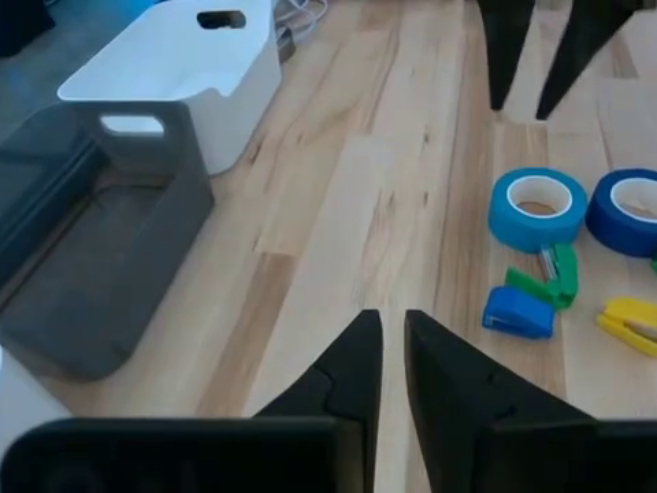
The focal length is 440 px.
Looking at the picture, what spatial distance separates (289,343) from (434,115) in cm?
26.0

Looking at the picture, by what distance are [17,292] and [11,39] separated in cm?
351.0

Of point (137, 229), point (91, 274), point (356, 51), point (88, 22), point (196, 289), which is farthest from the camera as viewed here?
point (88, 22)

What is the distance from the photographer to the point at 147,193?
39.9cm

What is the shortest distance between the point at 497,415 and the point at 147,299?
0.928ft

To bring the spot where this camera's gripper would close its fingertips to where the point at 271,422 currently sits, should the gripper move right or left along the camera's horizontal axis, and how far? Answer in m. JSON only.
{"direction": "left", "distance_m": 0.021}

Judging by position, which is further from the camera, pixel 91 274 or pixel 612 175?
pixel 91 274

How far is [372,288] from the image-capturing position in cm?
29.7

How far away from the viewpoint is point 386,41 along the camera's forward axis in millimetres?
524

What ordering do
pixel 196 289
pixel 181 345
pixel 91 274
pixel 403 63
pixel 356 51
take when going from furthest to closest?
1. pixel 356 51
2. pixel 403 63
3. pixel 91 274
4. pixel 196 289
5. pixel 181 345

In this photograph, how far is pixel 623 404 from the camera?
0.22 meters

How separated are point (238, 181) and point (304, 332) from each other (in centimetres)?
16.8

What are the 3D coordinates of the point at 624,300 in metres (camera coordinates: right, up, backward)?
(0.170, -0.031, -0.243)

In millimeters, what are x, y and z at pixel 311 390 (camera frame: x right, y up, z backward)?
(-2, -21, -66)

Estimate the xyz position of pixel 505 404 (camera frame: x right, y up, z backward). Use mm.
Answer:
(25, -22, -61)

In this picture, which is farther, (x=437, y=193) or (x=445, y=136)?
(x=445, y=136)

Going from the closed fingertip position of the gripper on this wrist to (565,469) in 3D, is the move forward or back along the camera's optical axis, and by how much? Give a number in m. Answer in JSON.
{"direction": "back", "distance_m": 0.069}

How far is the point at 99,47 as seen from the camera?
2862mm

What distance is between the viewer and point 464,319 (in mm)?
271

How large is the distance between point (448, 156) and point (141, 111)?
0.25 m

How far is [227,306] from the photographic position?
1.006ft

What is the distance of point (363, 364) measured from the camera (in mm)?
74

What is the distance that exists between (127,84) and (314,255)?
278 millimetres

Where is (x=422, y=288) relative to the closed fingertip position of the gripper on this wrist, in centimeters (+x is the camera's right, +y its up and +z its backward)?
(4.6, -0.7, -18.2)

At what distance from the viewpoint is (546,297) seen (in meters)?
0.26

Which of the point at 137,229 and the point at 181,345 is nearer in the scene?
the point at 181,345

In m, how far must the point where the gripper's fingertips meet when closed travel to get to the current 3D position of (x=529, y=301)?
0.17
